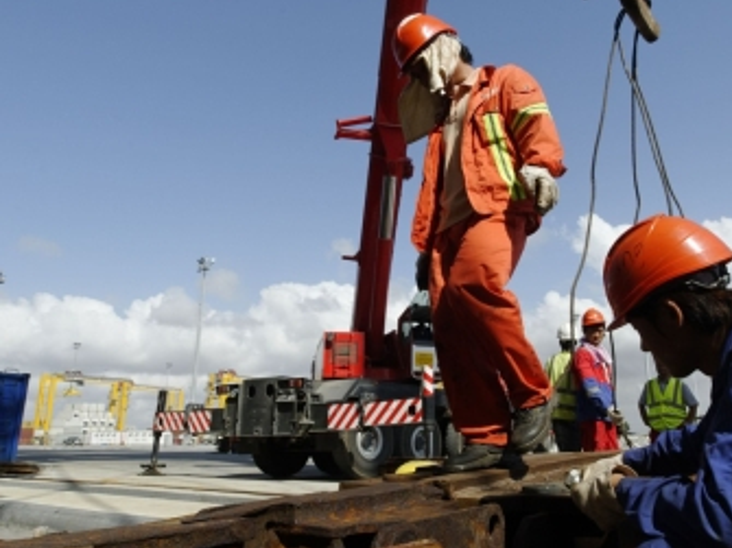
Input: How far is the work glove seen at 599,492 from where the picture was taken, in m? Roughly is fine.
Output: 1.9
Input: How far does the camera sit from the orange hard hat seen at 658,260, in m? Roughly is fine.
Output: 2.0
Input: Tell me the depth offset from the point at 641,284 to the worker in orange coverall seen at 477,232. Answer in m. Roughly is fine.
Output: 0.8
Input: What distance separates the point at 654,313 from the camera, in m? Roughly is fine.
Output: 2.1
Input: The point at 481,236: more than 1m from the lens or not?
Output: Yes.
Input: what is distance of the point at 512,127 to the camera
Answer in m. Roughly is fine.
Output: 3.0
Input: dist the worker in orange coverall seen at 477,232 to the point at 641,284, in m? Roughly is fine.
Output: 0.9
